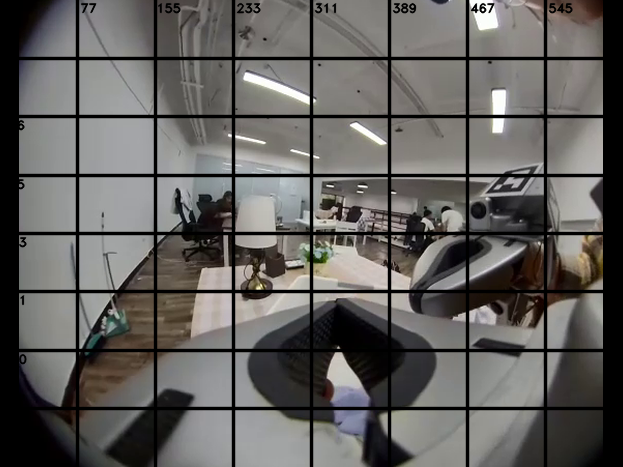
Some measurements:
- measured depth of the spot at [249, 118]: 4.1m.
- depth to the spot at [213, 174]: 4.7m.
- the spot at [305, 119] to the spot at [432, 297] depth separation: 3.9m.
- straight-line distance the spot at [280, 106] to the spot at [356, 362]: 4.8m.
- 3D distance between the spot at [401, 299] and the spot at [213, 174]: 6.0m.
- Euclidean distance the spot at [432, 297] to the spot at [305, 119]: 5.2m.
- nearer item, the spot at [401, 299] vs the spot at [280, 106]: The spot at [401, 299].
